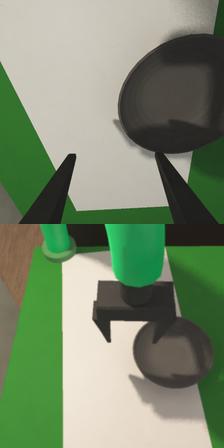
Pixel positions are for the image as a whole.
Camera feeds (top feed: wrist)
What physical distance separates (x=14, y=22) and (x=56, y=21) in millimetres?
51

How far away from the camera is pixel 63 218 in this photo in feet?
1.337

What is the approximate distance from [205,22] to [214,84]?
7.9 cm

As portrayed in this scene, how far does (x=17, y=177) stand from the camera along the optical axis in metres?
0.320

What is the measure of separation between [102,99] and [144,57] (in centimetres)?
9.2

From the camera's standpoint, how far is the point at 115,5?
0.525ft

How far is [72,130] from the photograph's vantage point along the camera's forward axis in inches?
9.85

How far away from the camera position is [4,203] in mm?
546

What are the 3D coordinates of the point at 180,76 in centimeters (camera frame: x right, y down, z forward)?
(9.4, -4.9, 19.4)

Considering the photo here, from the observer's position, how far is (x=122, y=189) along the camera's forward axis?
33.2cm

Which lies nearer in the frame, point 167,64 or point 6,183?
point 167,64

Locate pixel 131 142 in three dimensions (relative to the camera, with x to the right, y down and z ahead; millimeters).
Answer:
(35, 55, 260)

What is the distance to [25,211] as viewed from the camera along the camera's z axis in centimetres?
39.4

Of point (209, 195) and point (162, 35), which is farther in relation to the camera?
point (209, 195)

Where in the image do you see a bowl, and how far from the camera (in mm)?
(182, 94), 207 mm

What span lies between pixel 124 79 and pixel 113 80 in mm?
16

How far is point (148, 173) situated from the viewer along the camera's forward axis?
30.1cm

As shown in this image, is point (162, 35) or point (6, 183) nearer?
point (162, 35)
